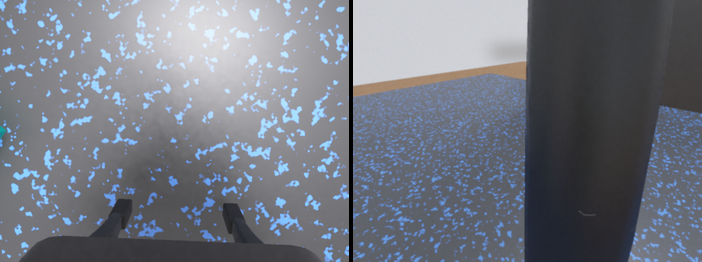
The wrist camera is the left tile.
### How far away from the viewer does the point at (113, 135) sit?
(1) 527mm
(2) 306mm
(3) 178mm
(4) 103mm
3

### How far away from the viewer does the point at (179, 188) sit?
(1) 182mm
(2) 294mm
1

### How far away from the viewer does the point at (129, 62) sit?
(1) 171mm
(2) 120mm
1

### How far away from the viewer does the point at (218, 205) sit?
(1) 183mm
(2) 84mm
1

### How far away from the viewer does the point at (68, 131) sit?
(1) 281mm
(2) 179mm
2

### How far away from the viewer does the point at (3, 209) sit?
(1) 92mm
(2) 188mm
2

